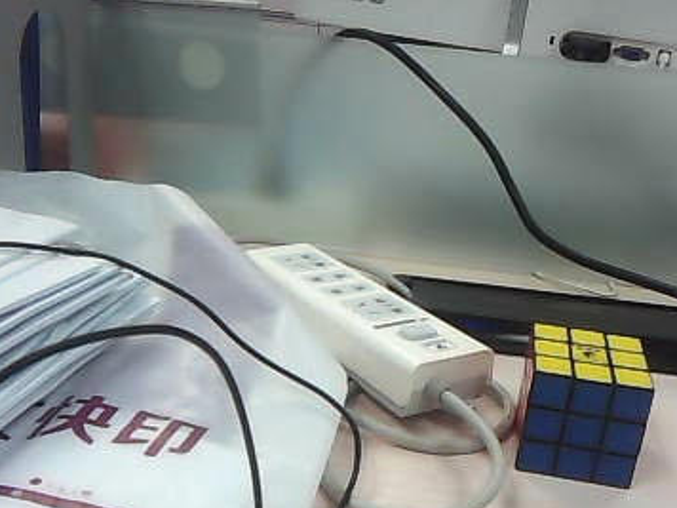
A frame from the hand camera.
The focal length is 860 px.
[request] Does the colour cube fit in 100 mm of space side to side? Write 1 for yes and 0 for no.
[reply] 1
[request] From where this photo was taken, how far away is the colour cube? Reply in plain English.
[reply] Roughly 416 mm.
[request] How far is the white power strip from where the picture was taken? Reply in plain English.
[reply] Roughly 482 mm from the viewpoint.
